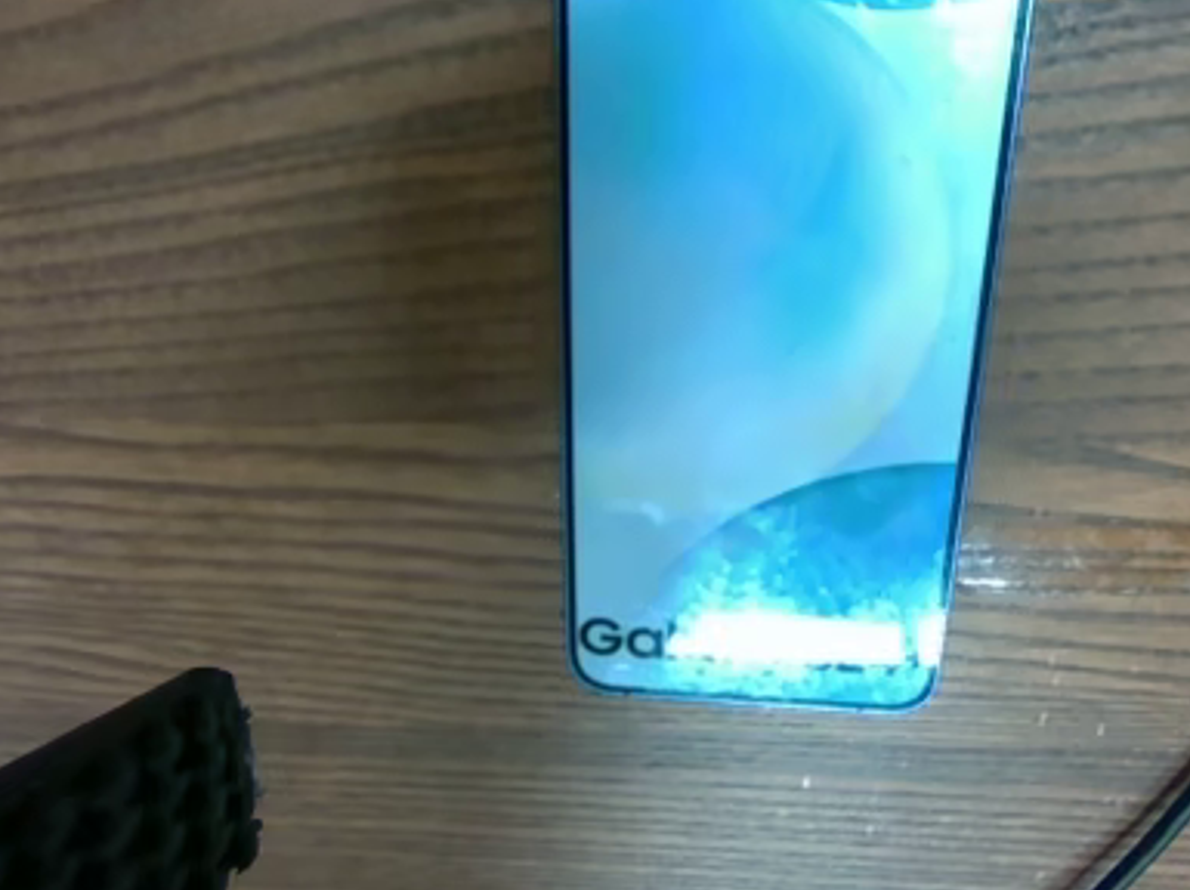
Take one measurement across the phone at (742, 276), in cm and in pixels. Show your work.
Actual size ≈ 7.4 cm
Edge pixels: (565, 274), (995, 279)
Size in pixels = √((995 − 565)² + (279 − 274)²) = 430 px
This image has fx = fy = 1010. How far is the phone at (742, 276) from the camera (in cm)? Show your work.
Distance from the camera = focal length × actual size ÷ size in pixels = 1010 × 7.4 ÷ 430 = 17.4 cm
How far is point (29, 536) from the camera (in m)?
0.209
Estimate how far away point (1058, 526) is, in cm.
19.9
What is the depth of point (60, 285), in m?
0.189
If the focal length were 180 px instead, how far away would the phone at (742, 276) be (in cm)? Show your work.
Distance from the camera = focal length × actual size ÷ size in pixels = 180 × 7.4 ÷ 430 = 3.1 cm
